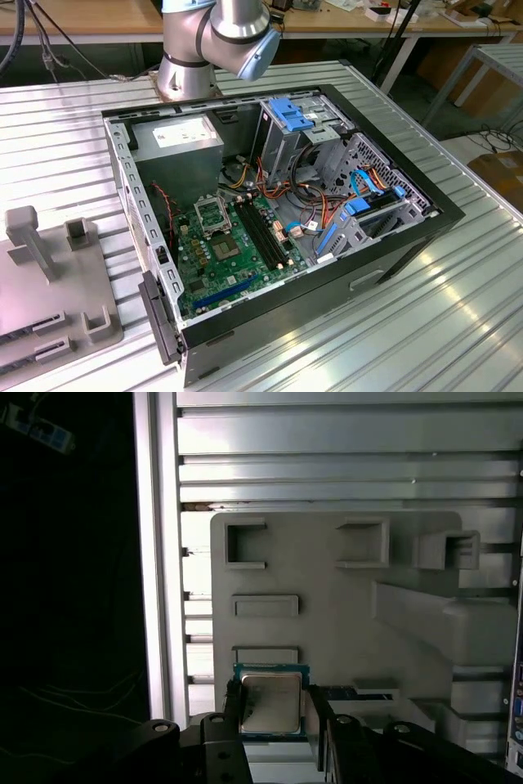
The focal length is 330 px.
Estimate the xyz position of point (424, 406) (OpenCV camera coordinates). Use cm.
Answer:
(13.9, -15.9, 27.1)

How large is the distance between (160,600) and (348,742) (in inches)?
9.27

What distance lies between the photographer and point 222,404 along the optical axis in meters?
0.275

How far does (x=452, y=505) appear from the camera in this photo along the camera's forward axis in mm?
281

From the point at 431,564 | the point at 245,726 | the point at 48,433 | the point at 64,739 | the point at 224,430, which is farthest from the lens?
the point at 64,739

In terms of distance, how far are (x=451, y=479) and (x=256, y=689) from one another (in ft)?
0.831

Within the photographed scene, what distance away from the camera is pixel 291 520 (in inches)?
10.99

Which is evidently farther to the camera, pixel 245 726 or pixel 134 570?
pixel 134 570

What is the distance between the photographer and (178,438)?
27.9 centimetres

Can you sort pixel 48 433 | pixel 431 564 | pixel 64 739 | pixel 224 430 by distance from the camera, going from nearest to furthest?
1. pixel 431 564
2. pixel 224 430
3. pixel 48 433
4. pixel 64 739

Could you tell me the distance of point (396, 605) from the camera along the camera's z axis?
9.27 inches

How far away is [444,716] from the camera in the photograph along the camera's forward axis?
276 mm

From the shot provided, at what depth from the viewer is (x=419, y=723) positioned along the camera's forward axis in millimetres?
273

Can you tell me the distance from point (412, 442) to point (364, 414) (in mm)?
47

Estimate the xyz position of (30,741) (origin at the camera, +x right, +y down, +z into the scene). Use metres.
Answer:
(-0.874, 0.561, 1.220)

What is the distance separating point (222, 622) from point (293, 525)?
10.5 cm

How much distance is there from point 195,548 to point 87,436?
1.049 m

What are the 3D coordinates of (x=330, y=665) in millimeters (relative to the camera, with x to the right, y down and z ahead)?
(64, 65, 293)

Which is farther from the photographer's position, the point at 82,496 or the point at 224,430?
the point at 82,496

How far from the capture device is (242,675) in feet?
0.521

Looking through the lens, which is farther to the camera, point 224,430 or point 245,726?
point 224,430

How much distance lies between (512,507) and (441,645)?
8.03 inches

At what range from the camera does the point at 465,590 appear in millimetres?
289
